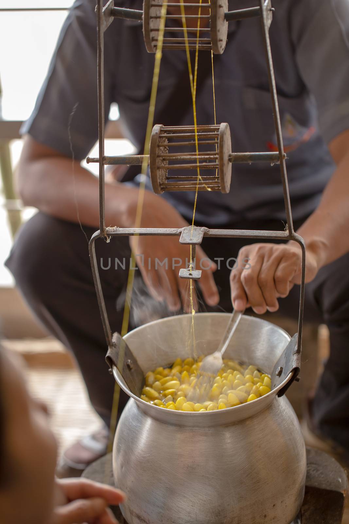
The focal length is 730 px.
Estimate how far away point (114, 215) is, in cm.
139.0
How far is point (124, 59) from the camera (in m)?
1.399
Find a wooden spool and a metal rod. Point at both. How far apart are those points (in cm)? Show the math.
Wooden spool: pixel (188, 159), depth ≈ 91.9 cm
Metal rod: pixel (206, 233), depth ≈ 97.0 cm
Gap in the image plane ≈ 9.4 cm
Depth gap = 97.0 - 91.9 = 5.1 cm
Distance = sqrt(gap in the image plane^2 + depth gap^2) = sqrt(9.4^2 + 5.1^2) = 10.7 cm
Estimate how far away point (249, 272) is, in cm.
114.1
